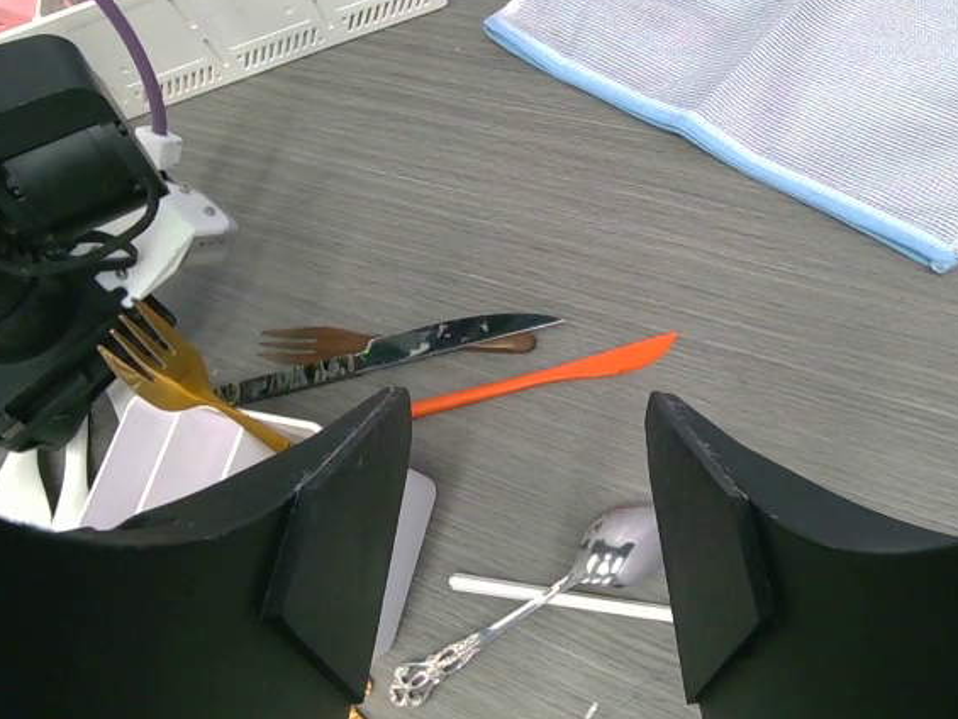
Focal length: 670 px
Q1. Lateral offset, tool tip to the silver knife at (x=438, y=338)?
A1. Around 5.3 cm to the left.

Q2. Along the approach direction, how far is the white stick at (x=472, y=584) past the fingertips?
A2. About 3.1 cm along the axis.

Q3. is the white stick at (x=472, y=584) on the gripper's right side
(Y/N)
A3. N

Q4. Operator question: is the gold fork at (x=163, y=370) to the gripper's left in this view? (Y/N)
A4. Y

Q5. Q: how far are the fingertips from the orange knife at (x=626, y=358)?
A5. Around 21.2 cm, I'd say.

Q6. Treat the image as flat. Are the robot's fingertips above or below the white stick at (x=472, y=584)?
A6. In the image, the robot's fingertips are above the white stick at (x=472, y=584).

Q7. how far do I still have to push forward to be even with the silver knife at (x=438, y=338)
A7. 15.0 cm ahead.

